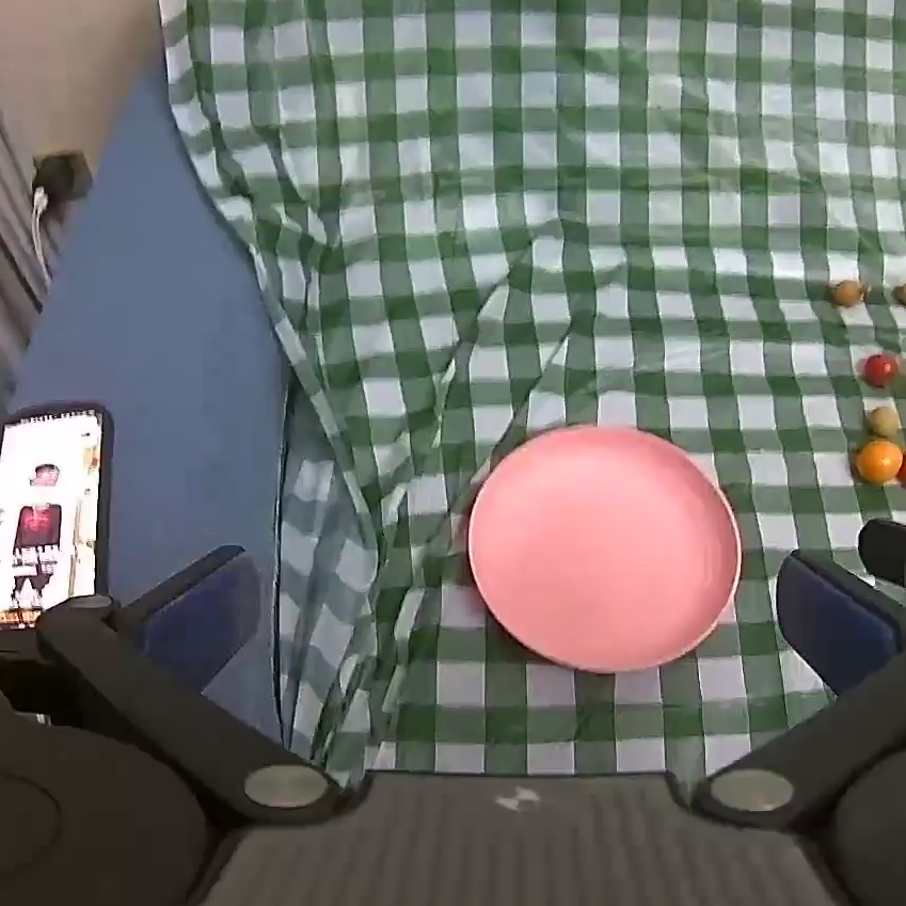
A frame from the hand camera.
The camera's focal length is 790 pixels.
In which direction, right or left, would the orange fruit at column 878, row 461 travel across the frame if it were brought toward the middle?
left
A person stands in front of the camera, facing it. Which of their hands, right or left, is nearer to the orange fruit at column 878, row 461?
left
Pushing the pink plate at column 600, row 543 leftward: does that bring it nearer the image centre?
yes
